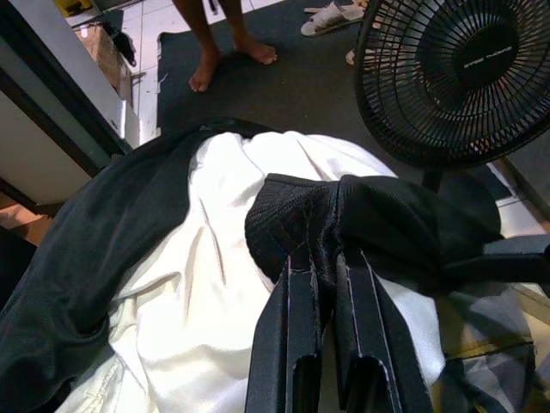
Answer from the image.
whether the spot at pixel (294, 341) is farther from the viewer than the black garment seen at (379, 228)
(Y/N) N.
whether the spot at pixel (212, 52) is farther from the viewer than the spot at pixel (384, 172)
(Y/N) Y.
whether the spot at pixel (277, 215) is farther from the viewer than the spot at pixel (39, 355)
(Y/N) N.
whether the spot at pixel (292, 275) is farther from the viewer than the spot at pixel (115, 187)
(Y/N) N.
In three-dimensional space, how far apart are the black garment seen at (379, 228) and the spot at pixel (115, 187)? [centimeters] Roughly 18.6 centimetres.
